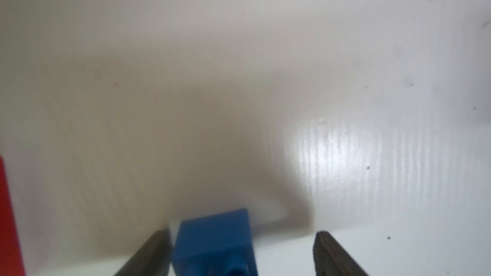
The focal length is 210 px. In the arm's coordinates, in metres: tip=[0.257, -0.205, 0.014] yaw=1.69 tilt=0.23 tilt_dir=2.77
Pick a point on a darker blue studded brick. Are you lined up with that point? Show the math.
Darker blue studded brick: pixel (213, 259)
Going straight down, the gripper lands at: (242, 241)
Error right in the image ≈ -0.012 m
Error up in the image ≈ 0.008 m (as if seen from straight overhead; perspective puts the point's pixel below the landing spot)
Image right, in the arm's axes = (cos(yaw), sin(yaw)) = (cos(1.69), sin(1.69)) = (-0.119, 0.993)
Image up, in the arm's axes = (-sin(yaw), cos(yaw)) = (-0.993, -0.119)
Move = error right × image right + error up × image up = -0.012 × (-0.119, 0.993) + 0.008 × (-0.993, -0.119) = (-0.007, -0.013) m
Goal = tip + move = (0.257, -0.205) + (-0.007, -0.013) = (0.250, -0.218) m
Length of the move = √((-0.007)² + (-0.013)²) = 0.015 m
Lined up (within 0.02 m)? 0.015 < 0.02, so yes
